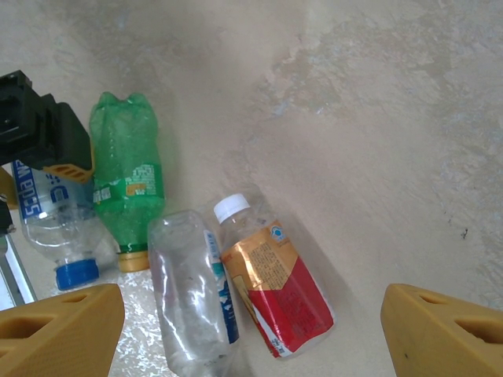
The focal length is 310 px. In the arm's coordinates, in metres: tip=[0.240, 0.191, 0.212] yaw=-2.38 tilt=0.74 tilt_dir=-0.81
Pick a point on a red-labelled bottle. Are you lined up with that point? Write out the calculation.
Red-labelled bottle: at (275, 291)
Spot straight below the gripper: (254, 283)
Offset right in the picture ≈ 0.015 m
Offset up in the picture ≈ -0.006 m
Picture right, in the arm's axes = (cos(yaw), sin(yaw)) = (cos(-2.38), sin(-2.38)) = (-0.724, -0.690)
Picture up, in the arm's axes = (-sin(yaw), cos(yaw)) = (0.690, -0.724)
Move = offset right × picture right + offset up × picture up = 0.015 × (-0.724, -0.690) + (-0.006) × (0.690, -0.724) = (-0.015, -0.006) m
Target = tip + move = (0.240, 0.191) + (-0.015, -0.006) = (0.225, 0.185) m
Distance to move = √((-0.015)² + (-0.006)²) = 0.016 m
Lined up (within 0.02 m)? 0.016 < 0.02, so yes
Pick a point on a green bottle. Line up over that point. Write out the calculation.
Green bottle: at (126, 181)
Spot straight below the gripper: (254, 283)
Offset right in the picture ≈ -0.109 m
Offset up in the picture ≈ 0.083 m
Picture right, in the arm's axes = (cos(yaw), sin(yaw)) = (cos(-2.38), sin(-2.38)) = (-0.724, -0.690)
Picture up, in the arm's axes = (-sin(yaw), cos(yaw)) = (0.690, -0.724)
Move = offset right × picture right + offset up × picture up = -0.109 × (-0.724, -0.690) + 0.083 × (0.690, -0.724) = (0.136, 0.015) m
Target = tip + move = (0.240, 0.191) + (0.136, 0.015) = (0.376, 0.206) m
Distance to move = √(0.136² + 0.015²) = 0.137 m
Lined up before moving (within 0.02 m)? 0.137 ≥ 0.02, so no
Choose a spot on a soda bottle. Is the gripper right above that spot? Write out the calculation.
Soda bottle: at (55, 221)
Spot straight below the gripper: (254, 283)
Offset right in the picture ≈ -0.168 m
Offset up in the picture ≈ 0.050 m
Picture right, in the arm's axes = (cos(yaw), sin(yaw)) = (cos(-2.38), sin(-2.38)) = (-0.724, -0.690)
Picture up, in the arm's axes = (-sin(yaw), cos(yaw)) = (0.690, -0.724)
Move = offset right × picture right + offset up × picture up = -0.168 × (-0.724, -0.690) + 0.050 × (0.690, -0.724) = (0.156, 0.080) m
Target = tip + move = (0.240, 0.191) + (0.156, 0.080) = (0.396, 0.271) m
Distance to move = √(0.156² + 0.080²) = 0.175 m
Lined up (within 0.02 m)? 0.175 ≥ 0.02, so no
